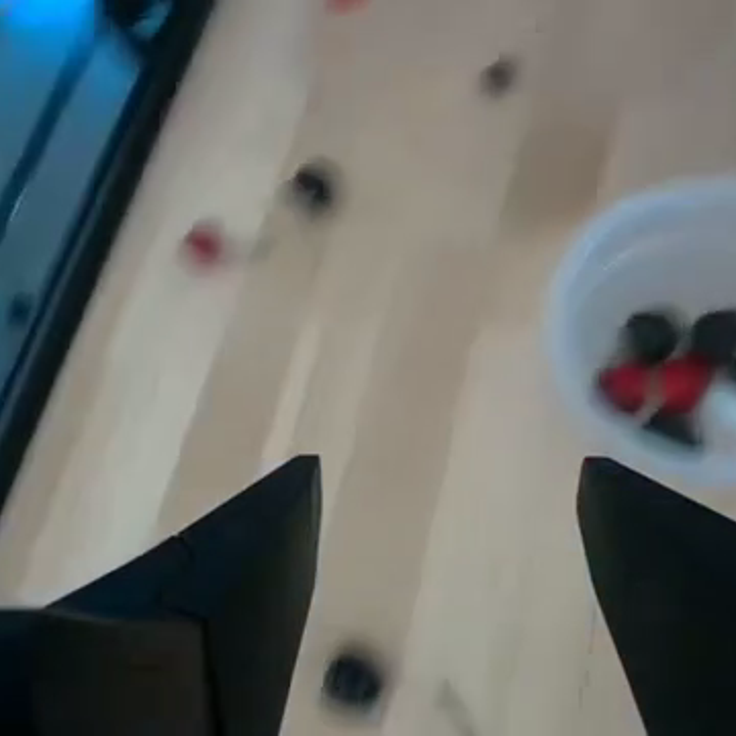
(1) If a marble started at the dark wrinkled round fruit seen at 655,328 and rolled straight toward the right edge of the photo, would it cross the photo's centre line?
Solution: no
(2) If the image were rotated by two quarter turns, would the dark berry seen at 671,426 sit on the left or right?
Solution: left
